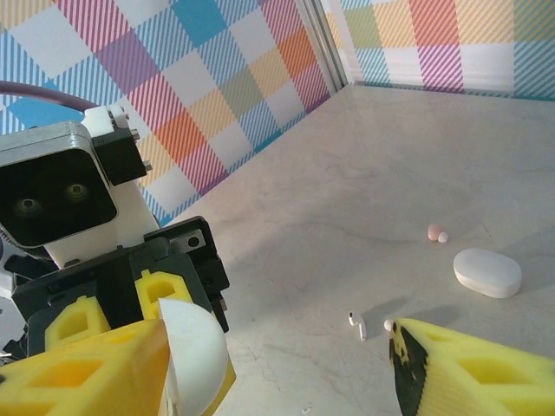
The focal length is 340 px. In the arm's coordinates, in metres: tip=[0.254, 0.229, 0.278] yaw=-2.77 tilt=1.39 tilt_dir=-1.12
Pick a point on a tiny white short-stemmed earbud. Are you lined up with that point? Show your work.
Tiny white short-stemmed earbud: pixel (357, 323)
Going straight down, the gripper lands: below the image
Gap right in the image ≈ -0.016 m
Gap up in the image ≈ 0.167 m
Image right, in the arm's axes = (cos(yaw), sin(yaw)) = (cos(-2.77), sin(-2.77)) = (-0.932, -0.363)
Image up, in the arm's axes = (-sin(yaw), cos(yaw)) = (0.363, -0.932)
Move = gap right × image right + gap up × image up = -0.016 × (-0.932, -0.363) + 0.167 × (0.363, -0.932) = (0.076, -0.150) m
Target = tip + move = (0.254, 0.229) + (0.076, -0.150) = (0.330, 0.079) m
Distance to move = √(0.076² + (-0.150)²) = 0.168 m
Lined up (within 0.02 m)? 0.168 ≥ 0.02, so no
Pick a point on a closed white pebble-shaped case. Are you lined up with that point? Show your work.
Closed white pebble-shaped case: pixel (487, 271)
Going straight down, the gripper lands: below the image
Gap right in the image ≈ 0.122 m
Gap up in the image ≈ 0.172 m
Image right, in the arm's axes = (cos(yaw), sin(yaw)) = (cos(-2.77), sin(-2.77)) = (-0.932, -0.363)
Image up, in the arm's axes = (-sin(yaw), cos(yaw)) = (0.363, -0.932)
Move = gap right × image right + gap up × image up = 0.122 × (-0.932, -0.363) + 0.172 × (0.363, -0.932) = (-0.051, -0.205) m
Target = tip + move = (0.254, 0.229) + (-0.051, -0.205) = (0.203, 0.024) m
Distance to move = √((-0.051)² + (-0.205)²) = 0.211 m
Lined up (within 0.02 m)? 0.211 ≥ 0.02, so no
